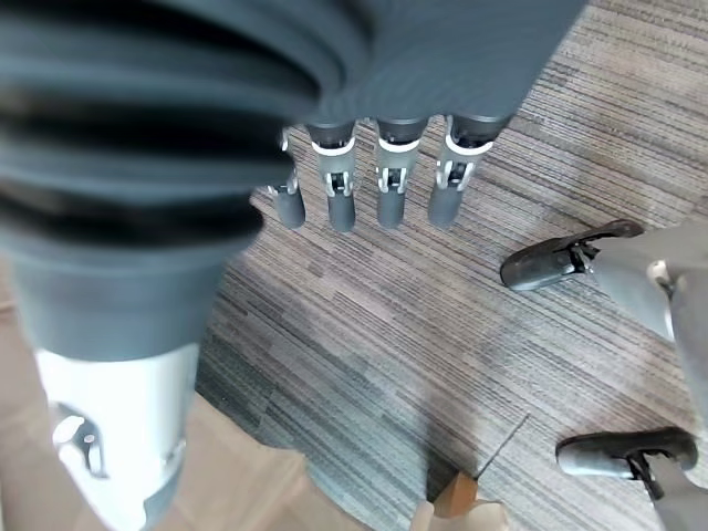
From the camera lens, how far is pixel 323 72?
6.4 cm

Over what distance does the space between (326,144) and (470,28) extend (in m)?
0.082

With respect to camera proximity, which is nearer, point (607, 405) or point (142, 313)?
point (142, 313)

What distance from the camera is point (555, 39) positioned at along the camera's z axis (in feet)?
0.239

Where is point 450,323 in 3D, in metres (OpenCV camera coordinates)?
(0.195, 0.070, 0.610)

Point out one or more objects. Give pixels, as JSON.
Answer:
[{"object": "grey striped floor", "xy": [465, 333]}]

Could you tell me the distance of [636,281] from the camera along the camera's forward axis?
0.286 meters

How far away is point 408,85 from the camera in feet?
0.260

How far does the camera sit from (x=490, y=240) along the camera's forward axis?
0.562 metres

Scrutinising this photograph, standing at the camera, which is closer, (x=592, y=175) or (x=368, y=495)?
(x=592, y=175)

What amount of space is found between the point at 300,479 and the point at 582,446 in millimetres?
457

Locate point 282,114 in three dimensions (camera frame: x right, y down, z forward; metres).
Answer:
(-0.010, -0.031, 0.063)

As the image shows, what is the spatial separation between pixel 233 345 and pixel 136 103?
0.773m

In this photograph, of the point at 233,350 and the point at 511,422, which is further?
the point at 233,350

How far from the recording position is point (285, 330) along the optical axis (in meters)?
0.729

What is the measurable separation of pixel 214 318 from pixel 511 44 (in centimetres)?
78.6

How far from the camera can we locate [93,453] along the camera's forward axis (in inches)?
3.24

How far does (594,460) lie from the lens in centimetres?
55.7
